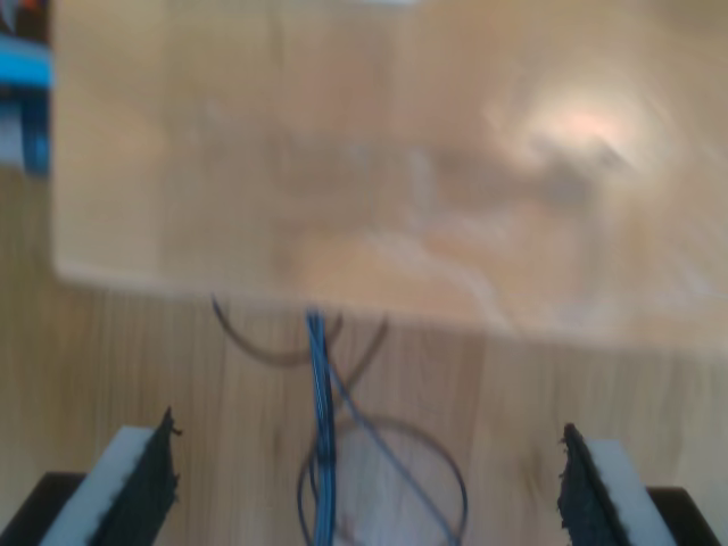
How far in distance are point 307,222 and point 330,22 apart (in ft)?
0.231

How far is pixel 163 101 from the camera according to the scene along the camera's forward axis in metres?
0.252

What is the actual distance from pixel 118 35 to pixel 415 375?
16.7cm

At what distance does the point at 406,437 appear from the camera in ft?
0.910

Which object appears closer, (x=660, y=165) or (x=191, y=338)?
(x=660, y=165)

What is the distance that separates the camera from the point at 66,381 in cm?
29.3

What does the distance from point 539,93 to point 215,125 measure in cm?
11.5

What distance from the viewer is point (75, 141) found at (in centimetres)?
25.7

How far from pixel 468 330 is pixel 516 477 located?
0.062m

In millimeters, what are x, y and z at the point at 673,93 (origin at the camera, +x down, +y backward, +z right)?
(-59, -232, 100)

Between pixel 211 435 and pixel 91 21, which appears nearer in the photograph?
pixel 91 21

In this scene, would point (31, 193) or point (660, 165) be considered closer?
point (660, 165)

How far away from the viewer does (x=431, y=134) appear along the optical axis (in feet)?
0.810

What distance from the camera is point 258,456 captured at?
0.941 ft

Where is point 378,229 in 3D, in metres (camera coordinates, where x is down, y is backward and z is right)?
(-0.015, -0.254, 0.002)

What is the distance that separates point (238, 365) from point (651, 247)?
16.4 cm

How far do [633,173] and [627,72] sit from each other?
3.4 centimetres

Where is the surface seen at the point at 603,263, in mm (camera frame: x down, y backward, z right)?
(-3, -246, 82)

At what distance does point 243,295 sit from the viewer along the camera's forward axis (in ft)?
0.856

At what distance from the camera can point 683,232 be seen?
24.0cm

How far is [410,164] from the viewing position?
249 mm
